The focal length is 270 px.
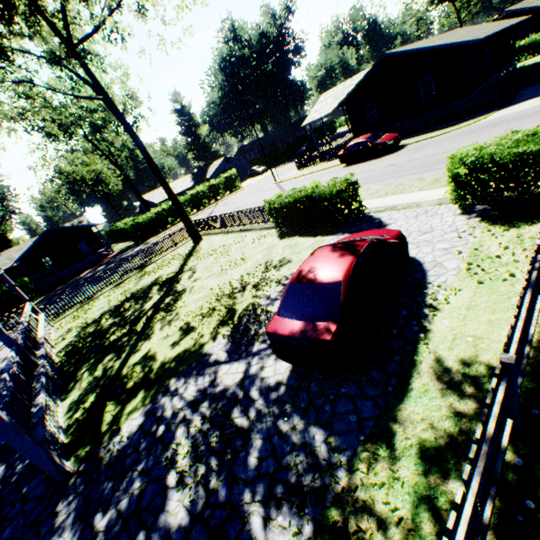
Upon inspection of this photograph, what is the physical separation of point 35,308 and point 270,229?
1532 centimetres

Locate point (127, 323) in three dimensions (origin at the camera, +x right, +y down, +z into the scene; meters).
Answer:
(-6.47, 2.44, 12.28)

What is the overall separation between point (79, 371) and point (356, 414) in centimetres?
1036

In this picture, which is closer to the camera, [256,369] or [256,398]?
[256,398]

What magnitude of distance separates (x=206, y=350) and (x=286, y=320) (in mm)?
3525

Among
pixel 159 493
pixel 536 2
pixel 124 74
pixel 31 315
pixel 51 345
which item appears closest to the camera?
pixel 159 493

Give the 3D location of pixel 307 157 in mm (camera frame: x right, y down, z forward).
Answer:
(4330, -12991, 31141)

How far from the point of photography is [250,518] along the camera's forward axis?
3.77 meters

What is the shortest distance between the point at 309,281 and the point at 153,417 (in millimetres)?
4854

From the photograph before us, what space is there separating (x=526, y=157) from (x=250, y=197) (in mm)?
26074

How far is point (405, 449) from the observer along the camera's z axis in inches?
146

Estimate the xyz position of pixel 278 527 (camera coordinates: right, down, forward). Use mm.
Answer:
(105, 3386, 3547)

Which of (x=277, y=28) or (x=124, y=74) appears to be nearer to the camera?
(x=124, y=74)

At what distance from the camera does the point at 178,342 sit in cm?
893

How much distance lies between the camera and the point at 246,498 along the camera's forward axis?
4008 mm

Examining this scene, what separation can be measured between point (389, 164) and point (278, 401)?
17518 mm

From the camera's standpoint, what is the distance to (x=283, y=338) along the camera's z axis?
203 inches

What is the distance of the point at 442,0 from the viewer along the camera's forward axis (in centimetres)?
5525

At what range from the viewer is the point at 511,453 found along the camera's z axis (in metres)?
3.24

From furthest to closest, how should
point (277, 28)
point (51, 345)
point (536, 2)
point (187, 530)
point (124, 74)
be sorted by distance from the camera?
point (277, 28)
point (536, 2)
point (124, 74)
point (51, 345)
point (187, 530)

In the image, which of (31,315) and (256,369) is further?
(31,315)

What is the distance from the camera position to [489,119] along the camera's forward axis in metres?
16.9

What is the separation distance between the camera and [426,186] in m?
11.4
